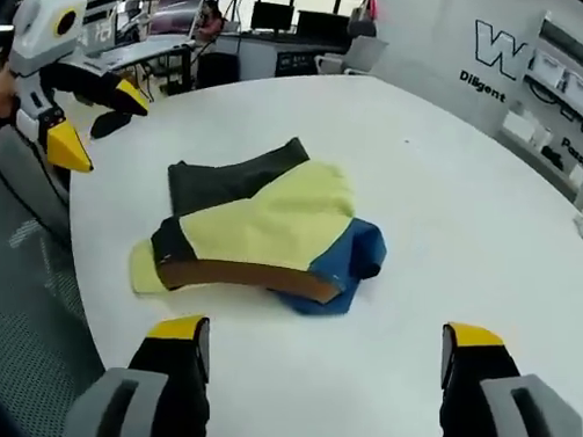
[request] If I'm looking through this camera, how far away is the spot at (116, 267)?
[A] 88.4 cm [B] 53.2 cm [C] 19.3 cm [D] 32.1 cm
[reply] [C] 19.3 cm
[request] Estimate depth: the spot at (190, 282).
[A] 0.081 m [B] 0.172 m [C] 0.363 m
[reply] [B] 0.172 m
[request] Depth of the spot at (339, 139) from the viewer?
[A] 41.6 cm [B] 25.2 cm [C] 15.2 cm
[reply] [A] 41.6 cm
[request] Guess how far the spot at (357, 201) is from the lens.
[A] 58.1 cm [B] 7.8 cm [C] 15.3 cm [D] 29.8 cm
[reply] [D] 29.8 cm
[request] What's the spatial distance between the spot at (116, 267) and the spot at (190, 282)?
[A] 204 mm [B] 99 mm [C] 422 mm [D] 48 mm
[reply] [B] 99 mm
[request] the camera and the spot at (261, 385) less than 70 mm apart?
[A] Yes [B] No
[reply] [B] No
